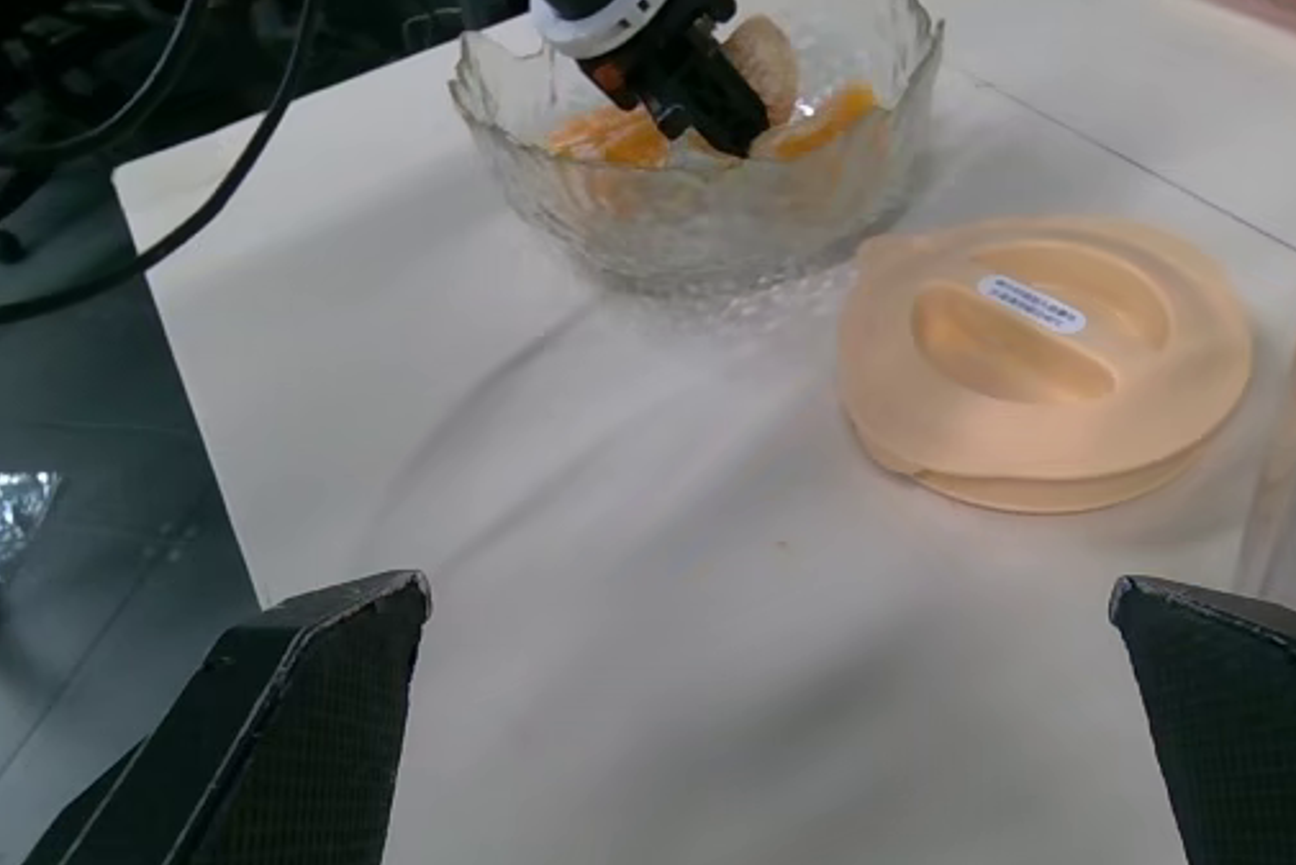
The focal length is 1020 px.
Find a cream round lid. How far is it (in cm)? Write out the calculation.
Location: (1053, 363)
Edges: (840, 364), (1251, 364)
Apparent span = 1251 - 840 = 411 px
Physical span ≈ 13.1 cm
Depth = focal length × physical span / apparent span = 1020 × 13.1 / 411 = 32.5 cm
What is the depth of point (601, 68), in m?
0.364
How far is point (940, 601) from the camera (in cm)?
28.8
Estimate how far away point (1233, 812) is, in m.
0.079
